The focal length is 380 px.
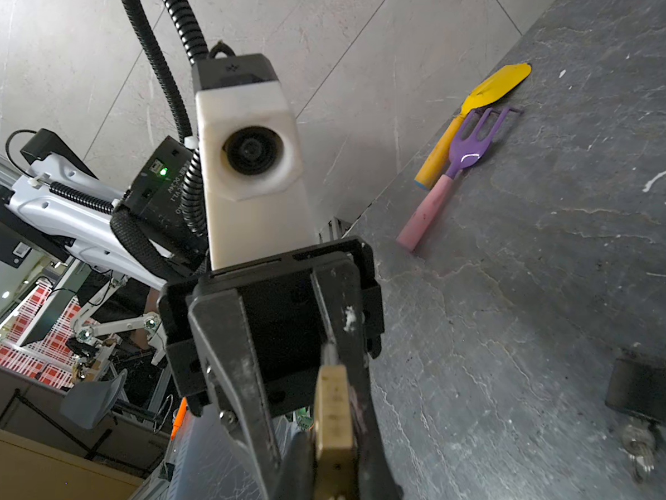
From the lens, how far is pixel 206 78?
0.422ft

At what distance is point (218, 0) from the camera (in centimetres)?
56.1

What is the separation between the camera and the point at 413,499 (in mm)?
309

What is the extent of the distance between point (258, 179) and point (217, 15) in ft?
1.822

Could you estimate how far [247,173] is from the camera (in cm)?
13.9

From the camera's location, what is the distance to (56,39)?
0.568m

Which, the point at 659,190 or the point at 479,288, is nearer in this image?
the point at 659,190

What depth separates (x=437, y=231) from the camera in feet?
1.529

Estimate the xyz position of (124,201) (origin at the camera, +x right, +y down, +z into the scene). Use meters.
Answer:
(-0.114, -0.025, 0.204)

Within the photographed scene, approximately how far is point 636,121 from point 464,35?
0.377 m

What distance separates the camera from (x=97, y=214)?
1.067 ft

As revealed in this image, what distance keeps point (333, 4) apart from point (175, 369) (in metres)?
0.582

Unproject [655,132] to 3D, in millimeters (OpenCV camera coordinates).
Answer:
(261, -90, 299)

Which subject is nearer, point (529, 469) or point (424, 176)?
point (529, 469)

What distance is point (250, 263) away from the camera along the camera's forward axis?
7.05 inches

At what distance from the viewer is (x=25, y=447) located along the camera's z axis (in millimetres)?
2082

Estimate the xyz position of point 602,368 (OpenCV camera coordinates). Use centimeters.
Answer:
(17.7, 7.2, 24.8)

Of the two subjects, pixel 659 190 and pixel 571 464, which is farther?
pixel 659 190

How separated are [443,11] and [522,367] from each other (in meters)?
0.539

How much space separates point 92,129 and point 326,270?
0.662 meters

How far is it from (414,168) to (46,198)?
0.474m

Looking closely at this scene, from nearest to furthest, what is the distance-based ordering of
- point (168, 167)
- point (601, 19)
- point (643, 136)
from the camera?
point (168, 167), point (643, 136), point (601, 19)

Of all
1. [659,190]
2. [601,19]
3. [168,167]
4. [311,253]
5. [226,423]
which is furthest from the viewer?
[601,19]
